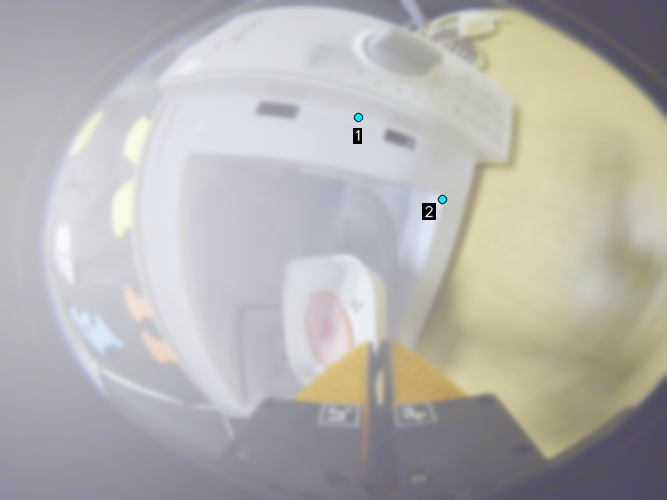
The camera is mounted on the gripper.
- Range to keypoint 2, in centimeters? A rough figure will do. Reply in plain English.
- Keypoint 2 has a depth from the camera of 15 centimetres.
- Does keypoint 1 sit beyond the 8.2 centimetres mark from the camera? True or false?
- true
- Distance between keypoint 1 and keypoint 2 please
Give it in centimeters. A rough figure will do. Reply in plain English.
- The Euclidean distance from keypoint 1 to keypoint 2 measures 9 centimetres.
